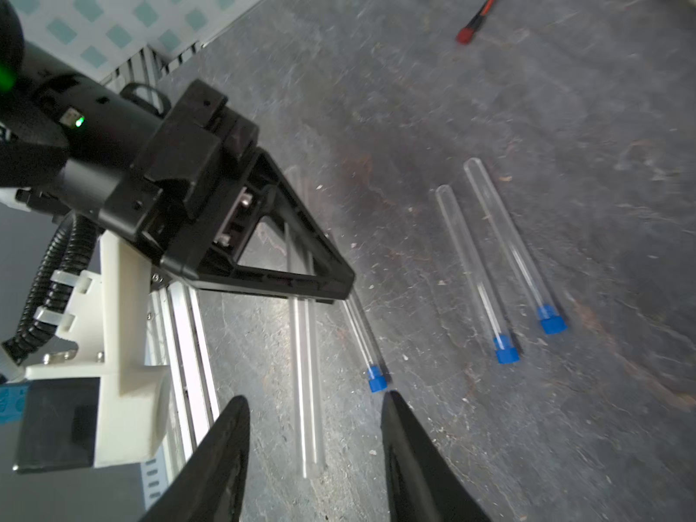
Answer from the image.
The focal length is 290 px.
Distance from the fingertips to the blue stopper near (554,325): 247 mm.
To line the gripper up with the test tube near (513,247), it needs to move 185 mm to the right.
